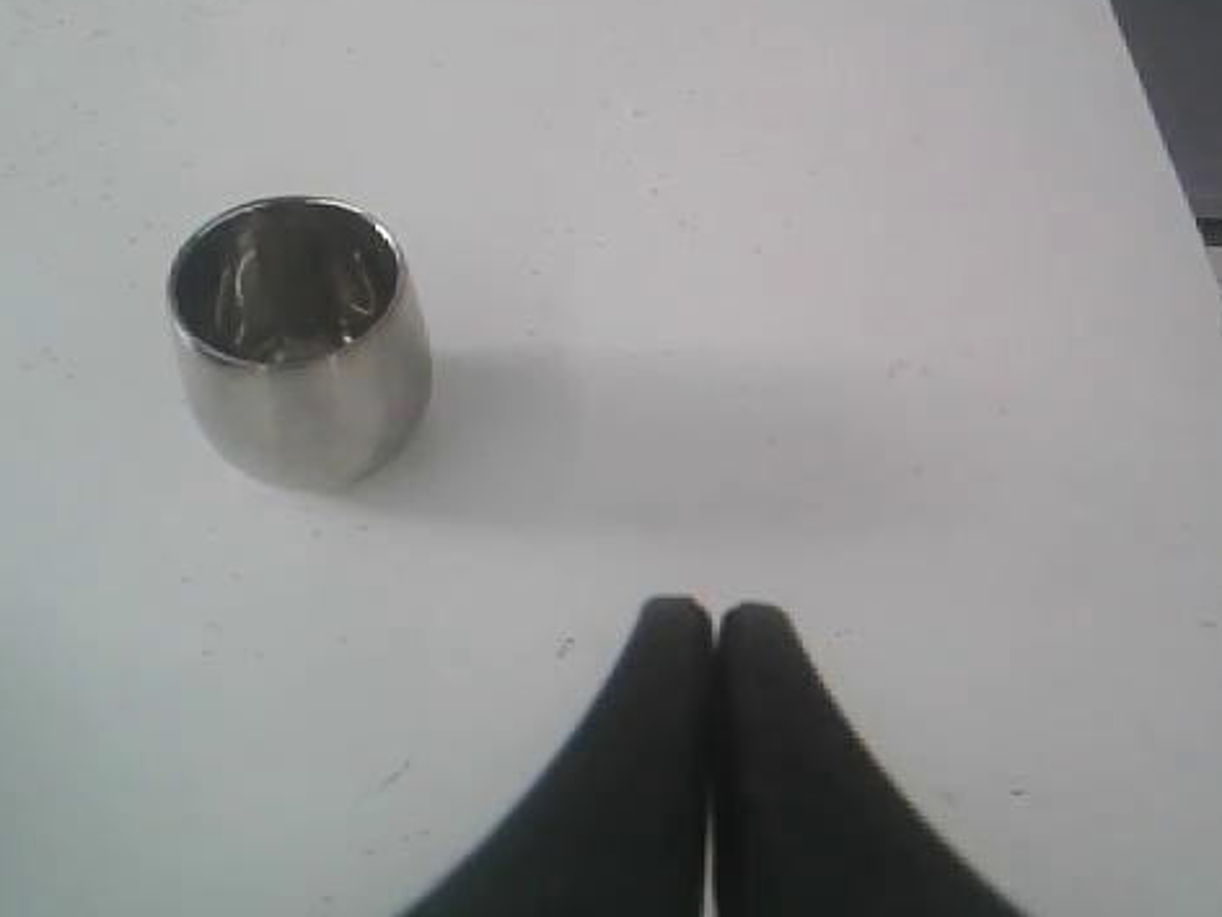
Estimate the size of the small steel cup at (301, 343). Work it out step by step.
Actual span ≈ 9.2 cm
Edge pixels: (272, 198), (330, 487)
Span in the image = √((330 − 272)² + (487 − 198)²) = 295 px
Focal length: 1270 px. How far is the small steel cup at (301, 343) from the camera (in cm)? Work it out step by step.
Depth = focal length × actual span ÷ span in the image = 1270 × 9.2 ÷ 295 = 39.6 cm
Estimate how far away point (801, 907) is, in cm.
7.1
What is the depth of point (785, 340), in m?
0.48
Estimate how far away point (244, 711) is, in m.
0.38
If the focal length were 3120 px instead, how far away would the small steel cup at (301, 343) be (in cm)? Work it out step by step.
Depth = focal length × actual span ÷ span in the image = 3120 × 9.2 ÷ 295 = 97.3 cm
